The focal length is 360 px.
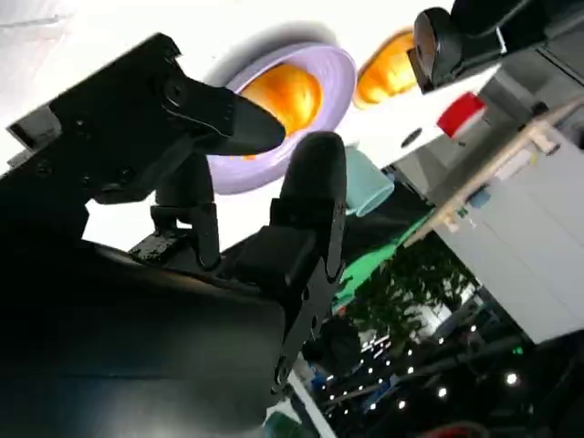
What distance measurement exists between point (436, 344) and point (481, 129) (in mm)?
3933

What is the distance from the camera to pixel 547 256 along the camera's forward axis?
6.988 ft

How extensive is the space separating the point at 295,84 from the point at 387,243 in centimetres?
84.8

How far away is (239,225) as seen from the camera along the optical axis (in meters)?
0.564

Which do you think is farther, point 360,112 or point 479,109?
point 479,109

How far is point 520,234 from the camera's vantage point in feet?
7.149

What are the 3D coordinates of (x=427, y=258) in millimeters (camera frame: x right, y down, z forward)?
(1450, 387, 3833)

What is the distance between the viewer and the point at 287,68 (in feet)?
1.007

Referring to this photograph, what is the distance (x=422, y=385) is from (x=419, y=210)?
4866 mm

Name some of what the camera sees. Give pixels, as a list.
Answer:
- plate [327, 94]

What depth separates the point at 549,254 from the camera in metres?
2.112

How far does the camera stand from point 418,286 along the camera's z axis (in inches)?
154.63

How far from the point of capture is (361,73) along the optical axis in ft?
1.377

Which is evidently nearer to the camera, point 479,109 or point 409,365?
point 479,109

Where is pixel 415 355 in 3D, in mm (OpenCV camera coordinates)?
(1772, 1913, 5118)

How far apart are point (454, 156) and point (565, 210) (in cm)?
65.7

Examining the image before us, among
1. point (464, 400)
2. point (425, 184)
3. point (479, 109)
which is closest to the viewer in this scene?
point (479, 109)

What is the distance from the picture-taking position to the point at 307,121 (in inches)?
12.97
